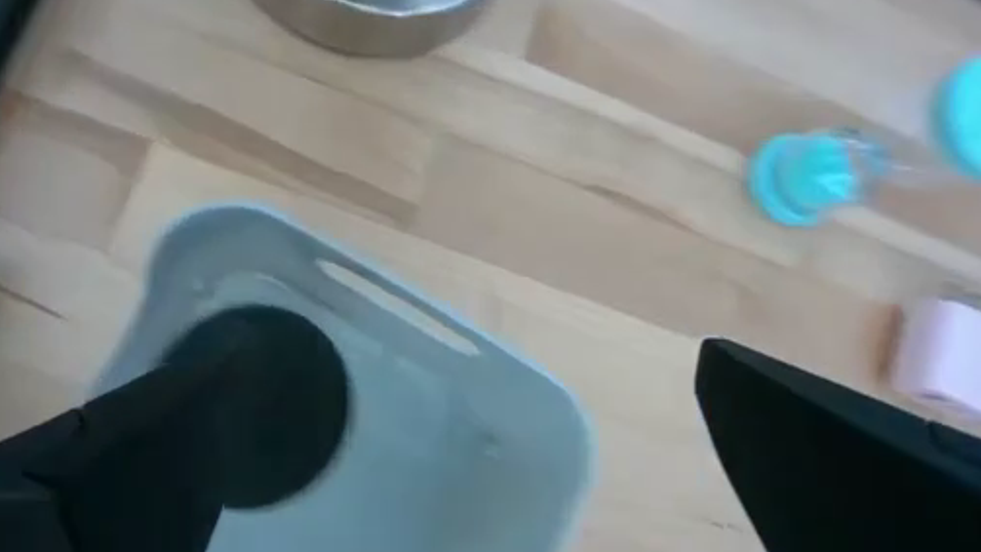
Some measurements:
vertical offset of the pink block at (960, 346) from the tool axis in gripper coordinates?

82 mm down.

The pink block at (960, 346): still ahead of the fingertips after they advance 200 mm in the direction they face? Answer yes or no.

No.

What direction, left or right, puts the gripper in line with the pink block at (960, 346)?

Right.

